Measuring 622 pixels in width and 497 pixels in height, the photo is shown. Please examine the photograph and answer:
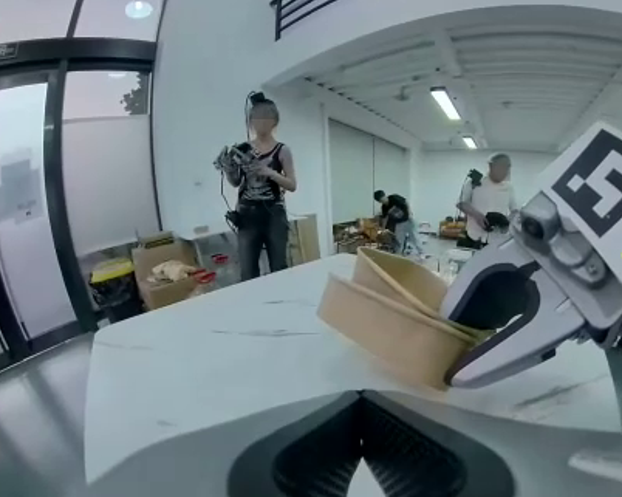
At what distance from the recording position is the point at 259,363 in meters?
0.27

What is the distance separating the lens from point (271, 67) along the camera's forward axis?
2427 mm

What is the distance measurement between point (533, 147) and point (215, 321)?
6.46 meters

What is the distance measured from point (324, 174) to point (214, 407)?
353.7 cm

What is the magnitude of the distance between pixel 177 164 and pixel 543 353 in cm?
269.3

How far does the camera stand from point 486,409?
0.473 feet

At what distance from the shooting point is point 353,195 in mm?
4247

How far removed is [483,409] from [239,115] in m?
3.04

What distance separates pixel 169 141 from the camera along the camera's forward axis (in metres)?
2.10

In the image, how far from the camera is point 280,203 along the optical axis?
1636mm

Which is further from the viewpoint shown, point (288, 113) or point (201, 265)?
point (288, 113)

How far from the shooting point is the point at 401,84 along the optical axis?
9.508ft

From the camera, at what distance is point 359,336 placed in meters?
0.17

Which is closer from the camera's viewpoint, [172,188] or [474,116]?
[172,188]

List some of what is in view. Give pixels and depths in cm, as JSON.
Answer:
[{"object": "containers", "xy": [387, 315], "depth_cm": 15.9}]

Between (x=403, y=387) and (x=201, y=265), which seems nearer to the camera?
(x=403, y=387)

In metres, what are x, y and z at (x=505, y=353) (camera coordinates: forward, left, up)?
(0.104, -0.118, -0.063)

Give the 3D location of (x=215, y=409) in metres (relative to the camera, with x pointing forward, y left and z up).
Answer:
(0.196, 0.100, -0.154)
